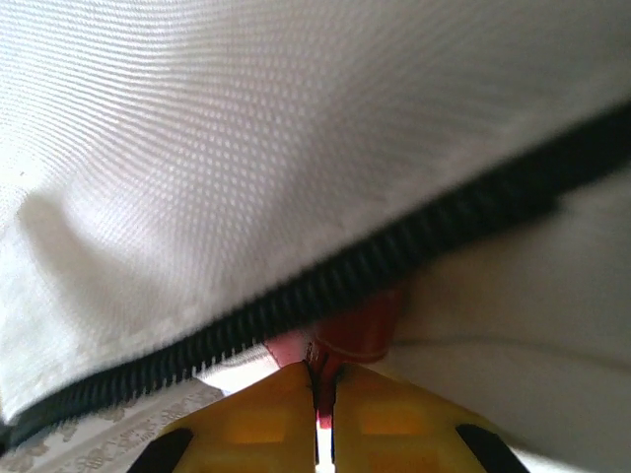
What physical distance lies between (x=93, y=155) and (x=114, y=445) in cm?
71.9

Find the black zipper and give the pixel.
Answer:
(393,251)

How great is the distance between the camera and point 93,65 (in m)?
0.084

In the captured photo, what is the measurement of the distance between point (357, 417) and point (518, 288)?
0.114 feet

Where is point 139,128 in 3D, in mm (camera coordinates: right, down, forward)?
(-37, -22, 79)

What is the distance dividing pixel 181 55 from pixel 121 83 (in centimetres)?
1.8

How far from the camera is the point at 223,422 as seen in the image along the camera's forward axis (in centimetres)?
6.7

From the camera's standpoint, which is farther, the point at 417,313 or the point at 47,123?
the point at 47,123

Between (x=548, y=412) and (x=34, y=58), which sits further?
(x=34, y=58)

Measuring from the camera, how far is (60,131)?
0.089 m

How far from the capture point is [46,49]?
88mm

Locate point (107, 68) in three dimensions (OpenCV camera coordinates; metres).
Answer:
(-0.046, -0.036, 0.082)

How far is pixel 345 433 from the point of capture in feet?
0.203

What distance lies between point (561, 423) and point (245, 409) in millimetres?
56

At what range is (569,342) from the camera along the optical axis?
5.7cm

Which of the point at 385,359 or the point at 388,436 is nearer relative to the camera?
the point at 388,436

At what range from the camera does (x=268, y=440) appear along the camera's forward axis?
0.062 meters

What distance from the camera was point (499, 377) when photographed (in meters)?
0.067
